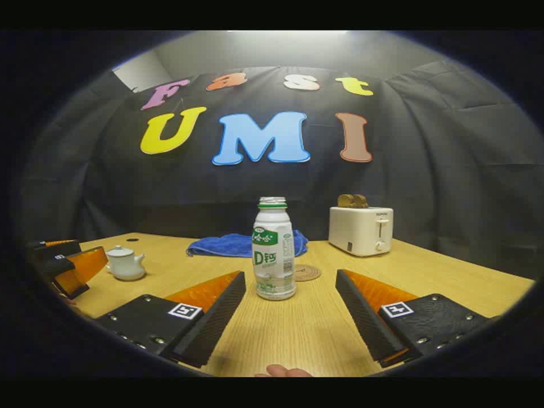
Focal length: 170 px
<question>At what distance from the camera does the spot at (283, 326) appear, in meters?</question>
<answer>0.159 meters</answer>
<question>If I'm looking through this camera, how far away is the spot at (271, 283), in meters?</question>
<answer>0.233 meters</answer>
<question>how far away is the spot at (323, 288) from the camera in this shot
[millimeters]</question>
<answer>261 millimeters</answer>
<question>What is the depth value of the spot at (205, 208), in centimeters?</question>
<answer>64.3 centimeters</answer>
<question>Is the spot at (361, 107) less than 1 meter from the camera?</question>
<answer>Yes</answer>
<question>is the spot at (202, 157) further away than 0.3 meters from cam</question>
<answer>Yes</answer>
